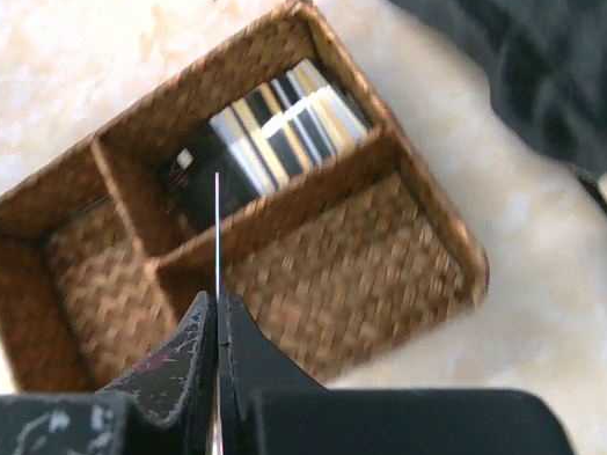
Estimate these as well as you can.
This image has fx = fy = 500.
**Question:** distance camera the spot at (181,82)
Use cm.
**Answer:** Approximately 29 centimetres

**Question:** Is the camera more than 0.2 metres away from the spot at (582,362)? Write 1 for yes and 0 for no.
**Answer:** 1

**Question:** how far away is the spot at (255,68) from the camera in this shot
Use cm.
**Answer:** Approximately 32 centimetres

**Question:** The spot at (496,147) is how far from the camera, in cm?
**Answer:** Approximately 32 centimetres

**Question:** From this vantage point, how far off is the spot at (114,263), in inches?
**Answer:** Approximately 14 inches

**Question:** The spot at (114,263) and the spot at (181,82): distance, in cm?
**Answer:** Approximately 15 centimetres

